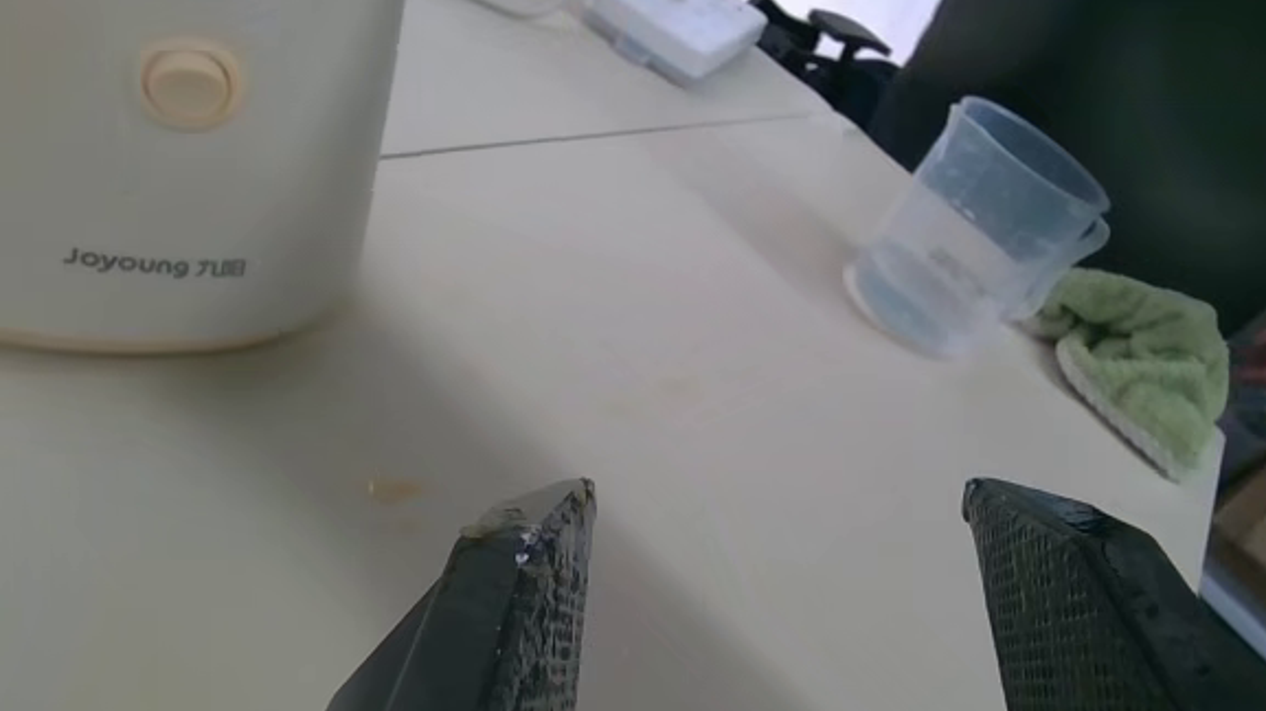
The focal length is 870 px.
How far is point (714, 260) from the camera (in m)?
0.416
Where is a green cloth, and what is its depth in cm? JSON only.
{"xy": [1144, 354], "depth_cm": 50.1}
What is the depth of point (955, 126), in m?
0.416
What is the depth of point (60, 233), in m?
0.185
